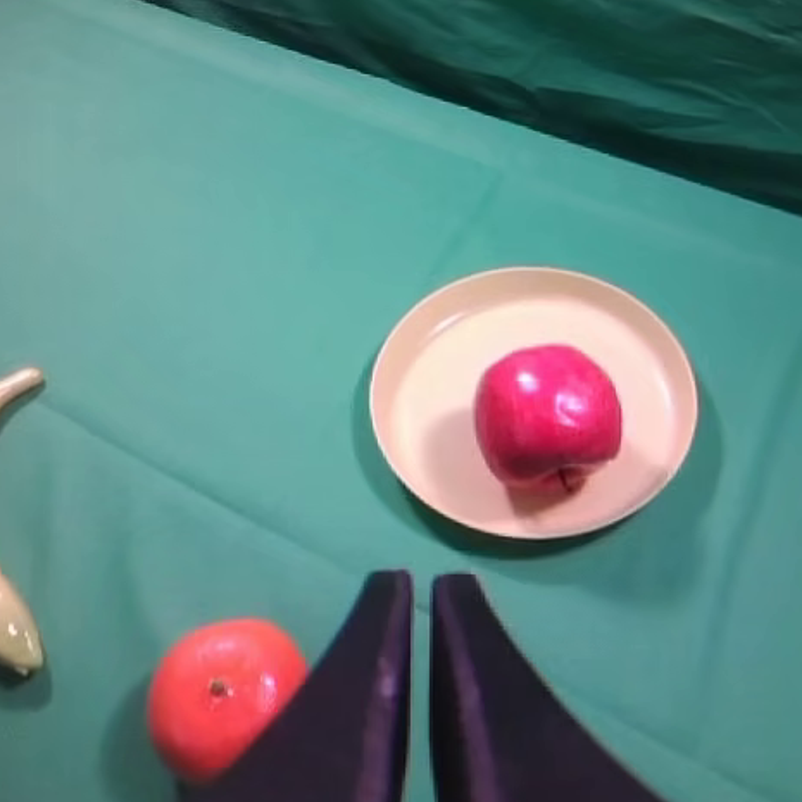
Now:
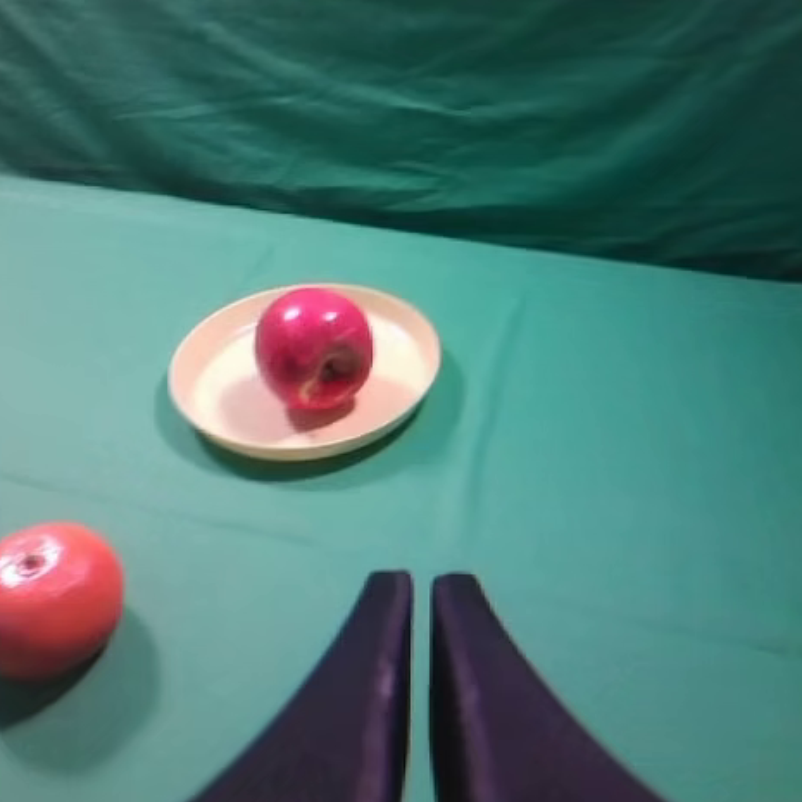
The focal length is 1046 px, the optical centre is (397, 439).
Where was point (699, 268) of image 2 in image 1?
out of view
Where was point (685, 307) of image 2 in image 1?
out of view
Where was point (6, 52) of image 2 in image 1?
out of view
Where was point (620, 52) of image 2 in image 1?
out of view
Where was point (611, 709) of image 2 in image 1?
out of view
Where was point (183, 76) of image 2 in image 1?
out of view
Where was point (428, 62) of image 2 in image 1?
out of view
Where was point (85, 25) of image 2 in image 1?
out of view
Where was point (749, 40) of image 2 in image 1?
out of view
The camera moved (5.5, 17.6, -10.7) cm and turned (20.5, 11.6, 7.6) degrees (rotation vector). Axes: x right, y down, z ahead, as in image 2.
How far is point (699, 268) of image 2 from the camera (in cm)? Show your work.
In image 1: out of view, so can't triangulate
Depth by eye ~ 81.5 cm
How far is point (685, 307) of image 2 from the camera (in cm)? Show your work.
In image 1: out of view, so can't triangulate
Depth by eye ~ 74.0 cm
